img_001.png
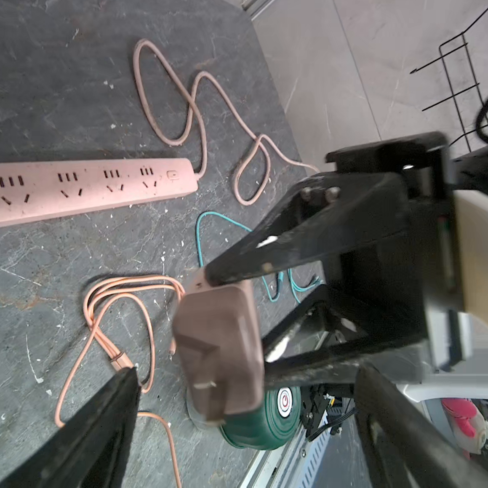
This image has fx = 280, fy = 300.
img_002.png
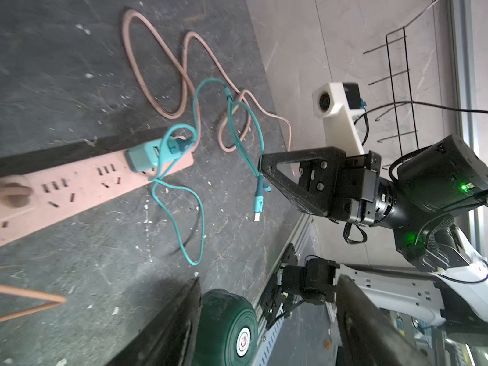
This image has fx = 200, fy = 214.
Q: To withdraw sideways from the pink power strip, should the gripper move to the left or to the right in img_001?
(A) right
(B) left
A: A
